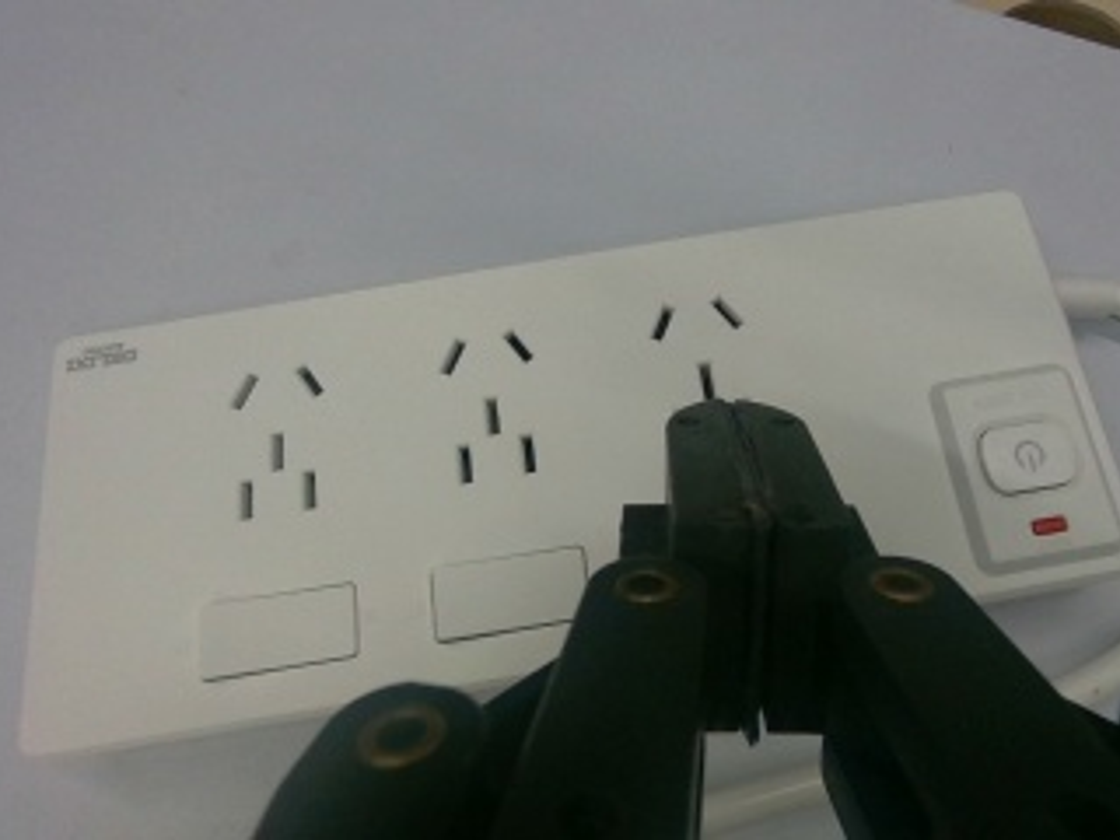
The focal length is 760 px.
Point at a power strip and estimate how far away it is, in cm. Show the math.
Position in the image: (348, 463)
Edges: (40, 552), (1083, 380)
Apparent span = √((1083 - 40)² + (552 - 380)²) = 1057 px
Actual span ≈ 20.9 cm
Depth = focal length · actual span / apparent span = 760 · 20.9 / 1057 = 15.0 cm
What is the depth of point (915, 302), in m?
0.158
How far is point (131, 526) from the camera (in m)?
0.148
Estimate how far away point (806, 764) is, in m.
0.143
